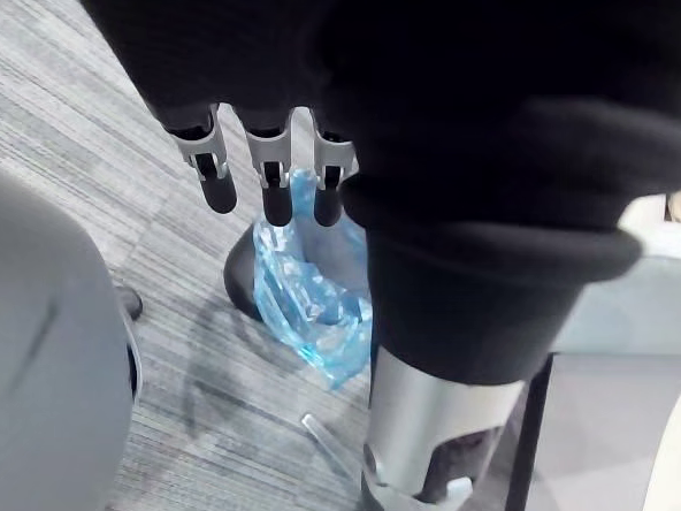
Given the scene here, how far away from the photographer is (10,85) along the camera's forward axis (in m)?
0.51

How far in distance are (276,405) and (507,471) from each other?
65.5 cm

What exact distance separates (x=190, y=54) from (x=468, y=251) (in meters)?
0.06

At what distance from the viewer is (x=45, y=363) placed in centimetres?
16.0

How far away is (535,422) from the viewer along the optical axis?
38.71 inches

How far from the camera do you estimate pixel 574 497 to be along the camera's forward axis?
2.719ft

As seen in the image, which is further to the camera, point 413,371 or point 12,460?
point 12,460

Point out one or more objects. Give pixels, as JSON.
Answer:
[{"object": "small bin", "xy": [306, 283]}]

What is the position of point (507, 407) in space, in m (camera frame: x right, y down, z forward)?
(0.031, 0.028, 0.062)

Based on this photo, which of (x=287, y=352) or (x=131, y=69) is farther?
(x=287, y=352)

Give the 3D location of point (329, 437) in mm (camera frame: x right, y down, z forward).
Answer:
(-22, 359, 662)

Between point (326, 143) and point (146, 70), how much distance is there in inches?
2.67

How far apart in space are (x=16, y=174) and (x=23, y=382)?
19.71 inches

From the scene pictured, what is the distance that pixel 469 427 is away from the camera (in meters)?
0.06

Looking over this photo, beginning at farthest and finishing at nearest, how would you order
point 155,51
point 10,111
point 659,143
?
point 10,111 → point 155,51 → point 659,143

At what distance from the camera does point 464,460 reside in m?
0.06

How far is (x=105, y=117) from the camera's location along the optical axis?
1.855ft

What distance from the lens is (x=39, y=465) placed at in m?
0.15
